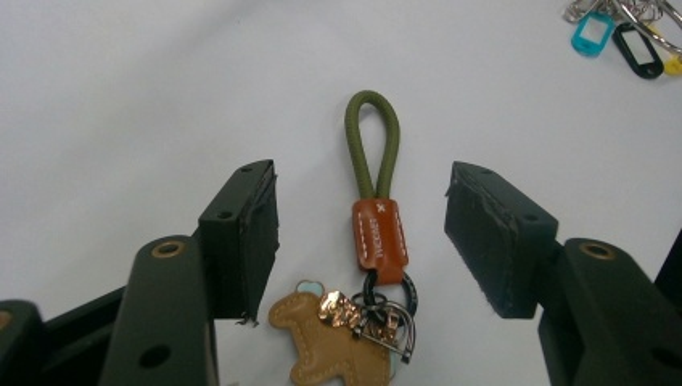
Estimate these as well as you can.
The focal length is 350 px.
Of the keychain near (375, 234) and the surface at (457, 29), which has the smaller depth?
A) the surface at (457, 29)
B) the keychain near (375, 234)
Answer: B
